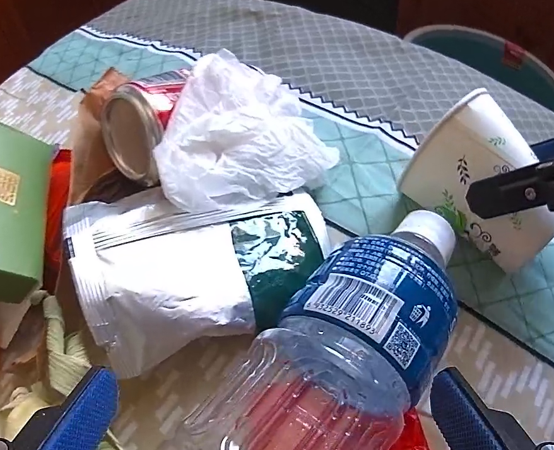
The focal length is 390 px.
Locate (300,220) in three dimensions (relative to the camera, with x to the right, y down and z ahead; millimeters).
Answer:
(10, -2, 165)

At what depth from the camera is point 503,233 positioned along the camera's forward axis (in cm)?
16.6

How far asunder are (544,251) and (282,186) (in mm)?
152

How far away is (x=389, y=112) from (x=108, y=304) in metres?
0.21

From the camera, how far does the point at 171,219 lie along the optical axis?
143 mm

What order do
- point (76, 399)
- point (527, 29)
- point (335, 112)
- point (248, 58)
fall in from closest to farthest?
point (76, 399), point (335, 112), point (248, 58), point (527, 29)

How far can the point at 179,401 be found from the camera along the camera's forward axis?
0.502 feet

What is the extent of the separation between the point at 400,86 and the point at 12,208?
10.20 inches

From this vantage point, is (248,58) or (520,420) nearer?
(520,420)

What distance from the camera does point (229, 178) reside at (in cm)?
15.2

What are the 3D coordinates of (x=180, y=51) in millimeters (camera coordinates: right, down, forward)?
(-84, -155, 311)

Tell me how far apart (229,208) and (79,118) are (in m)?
0.09

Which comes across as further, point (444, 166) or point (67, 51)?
point (67, 51)

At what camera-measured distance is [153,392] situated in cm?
15.6

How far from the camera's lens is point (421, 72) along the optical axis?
0.27 metres

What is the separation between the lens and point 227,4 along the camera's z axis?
361 millimetres

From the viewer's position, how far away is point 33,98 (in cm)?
30.7

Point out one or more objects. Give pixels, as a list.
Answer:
- bottle (333,359)
